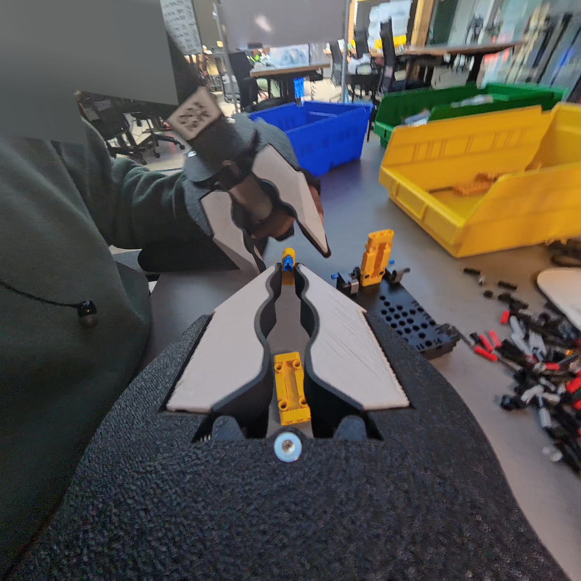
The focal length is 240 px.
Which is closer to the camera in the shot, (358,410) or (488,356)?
(358,410)

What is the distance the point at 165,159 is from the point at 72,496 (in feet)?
12.738

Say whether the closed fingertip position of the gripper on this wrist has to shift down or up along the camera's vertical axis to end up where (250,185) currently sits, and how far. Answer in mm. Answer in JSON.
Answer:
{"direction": "up", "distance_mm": 79}

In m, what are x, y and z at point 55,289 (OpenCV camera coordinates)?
(-0.180, -0.001, 0.187)

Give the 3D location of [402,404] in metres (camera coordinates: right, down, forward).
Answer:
(0.029, 0.030, 0.064)

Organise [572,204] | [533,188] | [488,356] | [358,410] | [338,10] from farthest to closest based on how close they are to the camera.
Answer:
[338,10], [572,204], [533,188], [488,356], [358,410]

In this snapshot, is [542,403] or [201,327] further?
[542,403]

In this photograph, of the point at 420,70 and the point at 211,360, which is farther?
the point at 420,70

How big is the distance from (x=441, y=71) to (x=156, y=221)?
535.8 cm

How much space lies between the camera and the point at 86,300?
205 mm

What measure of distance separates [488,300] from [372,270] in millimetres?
129

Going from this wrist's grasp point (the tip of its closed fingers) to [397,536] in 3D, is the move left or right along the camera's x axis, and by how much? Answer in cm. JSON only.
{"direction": "right", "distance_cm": 1.8}

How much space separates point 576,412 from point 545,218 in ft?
0.713

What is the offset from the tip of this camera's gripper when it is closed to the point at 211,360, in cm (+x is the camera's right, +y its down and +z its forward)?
(-2.5, 3.6, -7.7)

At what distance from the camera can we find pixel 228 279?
31.2 centimetres

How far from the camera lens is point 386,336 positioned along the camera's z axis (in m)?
0.085

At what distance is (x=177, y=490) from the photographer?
45mm

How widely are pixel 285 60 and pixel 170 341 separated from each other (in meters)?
3.153

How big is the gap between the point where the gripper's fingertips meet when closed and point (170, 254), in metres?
0.246

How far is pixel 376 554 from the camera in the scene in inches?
1.52

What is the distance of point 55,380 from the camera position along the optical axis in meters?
0.168

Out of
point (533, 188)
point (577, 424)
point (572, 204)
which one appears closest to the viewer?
point (577, 424)

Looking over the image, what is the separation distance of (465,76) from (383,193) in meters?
5.639

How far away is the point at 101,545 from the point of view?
0.129 ft

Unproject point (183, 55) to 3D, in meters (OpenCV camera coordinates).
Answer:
(-0.069, -0.151, 0.156)

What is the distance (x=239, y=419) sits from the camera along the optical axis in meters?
0.069

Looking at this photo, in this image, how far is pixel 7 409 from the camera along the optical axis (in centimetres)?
14.4
